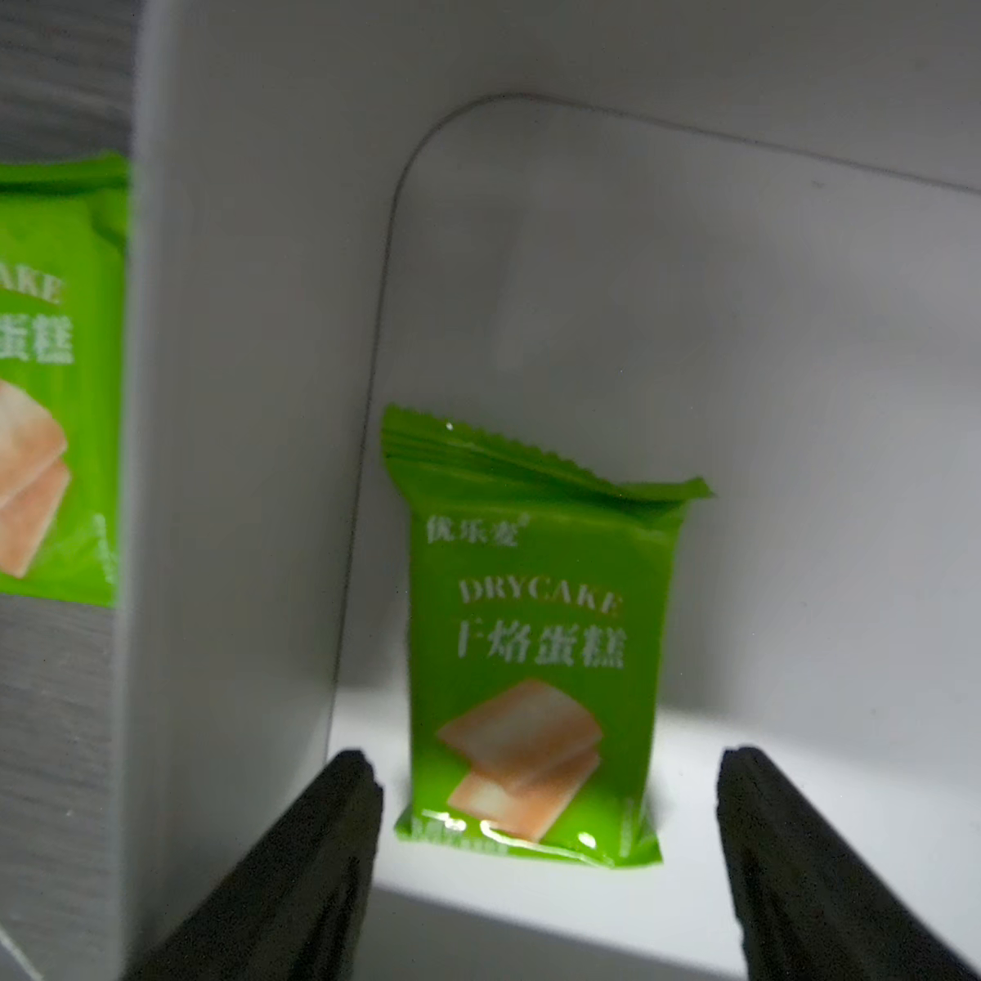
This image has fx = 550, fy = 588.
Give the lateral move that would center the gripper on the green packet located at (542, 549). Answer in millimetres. right 2 millimeters
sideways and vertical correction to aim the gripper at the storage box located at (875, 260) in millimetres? right 55 millimeters, up 78 millimeters
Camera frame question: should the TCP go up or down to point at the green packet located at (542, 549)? up
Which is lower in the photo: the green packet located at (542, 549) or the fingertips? the fingertips
